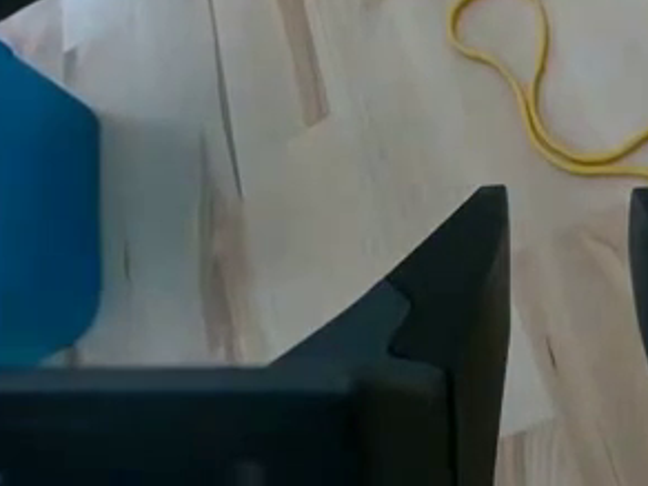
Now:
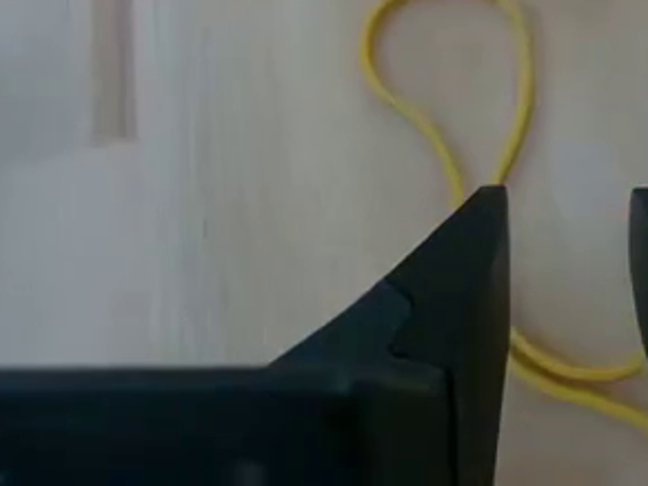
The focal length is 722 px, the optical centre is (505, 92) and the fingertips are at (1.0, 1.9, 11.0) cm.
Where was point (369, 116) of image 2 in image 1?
[457, 67]
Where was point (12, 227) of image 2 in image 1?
[270, 184]
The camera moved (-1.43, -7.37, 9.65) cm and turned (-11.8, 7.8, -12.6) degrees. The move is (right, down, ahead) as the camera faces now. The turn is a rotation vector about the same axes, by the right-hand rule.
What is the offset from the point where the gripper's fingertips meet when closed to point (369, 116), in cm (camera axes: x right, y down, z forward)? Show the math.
Match in image 1: (457, 67)
Lens distortion: small
With the camera's turn undone = (457, 67) rotated by (11.8, -7.8, 12.6) degrees = (378, -108)
Parallax in y = -108 - 116 = -224 px
Pixels from centre = -108 - 92 = -200 px
Depth = (focal length · move down - pixels from centre · move ahead) / parallax = (722 · (-7.37) - (-200) · 9.65) / (-224) = (-5321.14 - (-1930)) / (-224) = -3391.14 / (-224) = 15.1 cm
Right of the camera = (x - centre x) · depth / focal length = (369 - 505) · 15.1 / 722 = -2.8 cm
Down from the camera = (y - centre y) · depth / focal length = (116 - 92) · 15.1 / 722 = 0.5 cm
From the fingertips = (right, down, depth) - fingertips = (-2.8, 0.5, 15.1) - (1.0, 1.9, 11.0) = (-3.8, -1.4, 4.1) cm
Between the fingers? no
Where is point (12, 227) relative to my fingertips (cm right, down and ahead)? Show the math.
Match in image 1: (270, 184)
Lens distortion: small
With the camera's turn undone = (270, 184) rotated by (11.8, -7.8, 12.6) degrees = (156, -31)
Parallax in y = -31 - 227 = -258 px
Pixels from centre = -31 - 92 = -123 px
Depth = (focal length · move down - pixels from centre · move ahead) / parallax = (722 · (-7.37) - (-123) · 9.65) / (-258) = (-5321.14 - (-1186.95)) / (-258) = -4134.19 / (-258) = 16.0 cm
Right of the camera ≈ -11.1 cm
Down from the camera ≈ 3.0 cm
From the fingertips = (right, down, depth) - fingertips = (-11.1, 3.0, 16.0) - (1.0, 1.9, 11.0) = (-12.1, 1.1, 5.0) cm
Between the fingers? no
